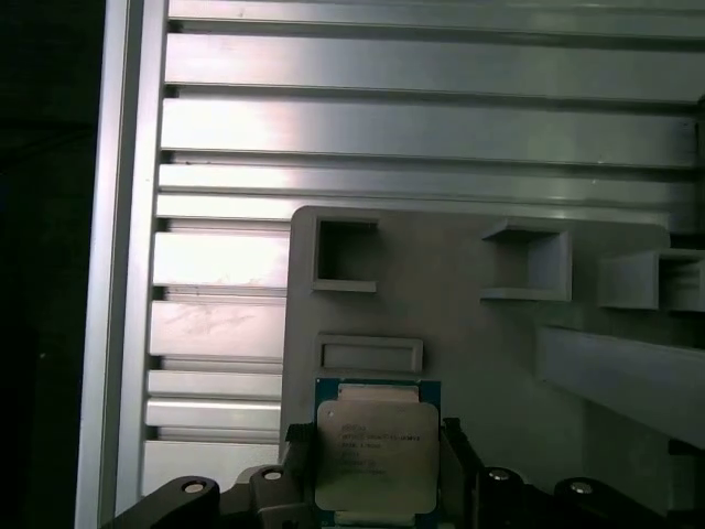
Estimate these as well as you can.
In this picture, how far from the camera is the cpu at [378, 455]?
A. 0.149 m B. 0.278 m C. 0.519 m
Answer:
A. 0.149 m
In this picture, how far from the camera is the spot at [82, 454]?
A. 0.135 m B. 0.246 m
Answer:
B. 0.246 m
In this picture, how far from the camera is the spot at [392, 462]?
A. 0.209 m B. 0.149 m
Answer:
B. 0.149 m
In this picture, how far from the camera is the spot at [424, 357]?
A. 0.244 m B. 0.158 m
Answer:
A. 0.244 m
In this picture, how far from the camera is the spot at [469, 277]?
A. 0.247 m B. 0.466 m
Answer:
A. 0.247 m
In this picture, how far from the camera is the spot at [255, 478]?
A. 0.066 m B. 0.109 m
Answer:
B. 0.109 m
